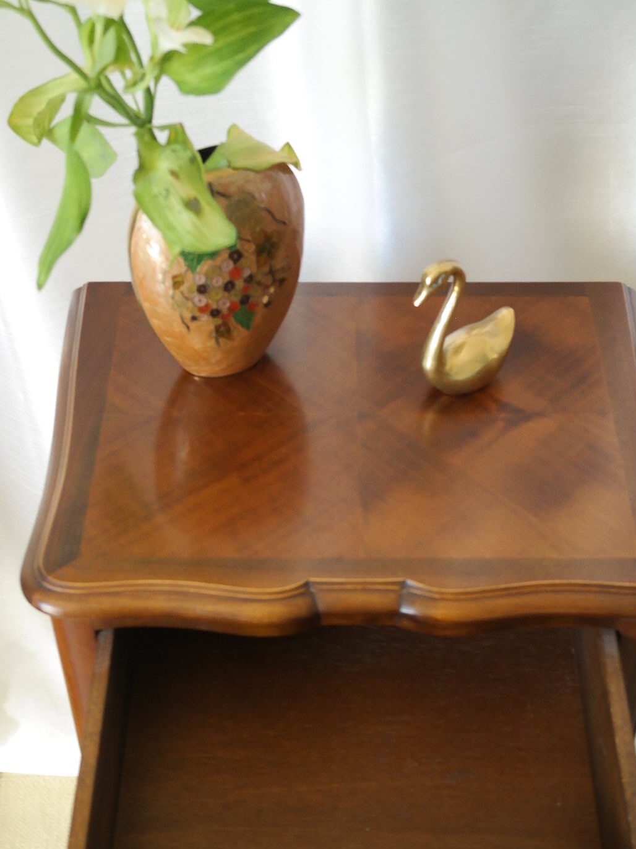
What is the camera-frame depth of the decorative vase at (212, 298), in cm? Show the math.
Opposite edges: (217, 169), (217, 376)
True span across the line of sight ≈ 14.2 cm
Span in the image = 376 - 169 = 207 px
Focal length ≈ 1450 px
Distance = focal length * true span / span in the image = 1450 * 14.2 / 207 = 99.5 cm
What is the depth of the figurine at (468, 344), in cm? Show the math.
Opposite edges: (455, 262), (455, 395)
True span across the line of sight ≈ 9.2 cm
Span in the image = 395 - 262 = 133 px
Distance = focal length * true span / span in the image = 1450 * 9.2 / 133 = 100.3 cm
